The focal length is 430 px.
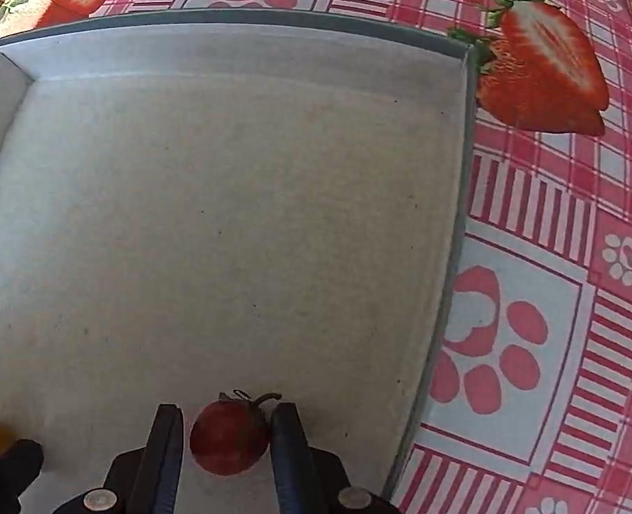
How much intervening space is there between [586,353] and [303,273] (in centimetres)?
10.1

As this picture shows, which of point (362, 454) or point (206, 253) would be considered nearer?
point (362, 454)

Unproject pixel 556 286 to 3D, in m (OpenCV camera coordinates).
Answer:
(0.083, 0.007, 0.130)

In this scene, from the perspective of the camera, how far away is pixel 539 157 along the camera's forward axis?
0.467ft

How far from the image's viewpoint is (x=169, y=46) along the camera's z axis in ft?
0.478

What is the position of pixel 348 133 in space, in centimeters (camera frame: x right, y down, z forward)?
(1.3, -4.3, 14.7)

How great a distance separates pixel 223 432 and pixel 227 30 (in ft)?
0.419

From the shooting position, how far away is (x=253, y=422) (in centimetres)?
11.2

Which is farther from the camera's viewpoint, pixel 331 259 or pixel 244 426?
pixel 331 259

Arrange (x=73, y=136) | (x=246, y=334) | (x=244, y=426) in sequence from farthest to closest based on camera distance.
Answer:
(x=73, y=136) > (x=246, y=334) > (x=244, y=426)

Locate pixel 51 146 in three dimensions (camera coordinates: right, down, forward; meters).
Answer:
(-0.115, -0.054, 0.163)

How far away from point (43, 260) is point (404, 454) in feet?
0.490

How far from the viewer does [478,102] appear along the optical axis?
15.0cm

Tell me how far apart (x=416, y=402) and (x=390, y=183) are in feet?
0.240

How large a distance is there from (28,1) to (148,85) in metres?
0.130

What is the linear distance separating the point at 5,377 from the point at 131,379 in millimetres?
63

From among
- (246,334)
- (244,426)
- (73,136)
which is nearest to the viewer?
(244,426)

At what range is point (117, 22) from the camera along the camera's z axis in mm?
137

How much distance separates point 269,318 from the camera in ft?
0.437

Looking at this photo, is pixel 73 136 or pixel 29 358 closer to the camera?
pixel 29 358

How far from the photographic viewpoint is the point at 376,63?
0.416ft

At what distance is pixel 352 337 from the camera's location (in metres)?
0.129

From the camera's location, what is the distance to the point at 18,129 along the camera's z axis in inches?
6.70
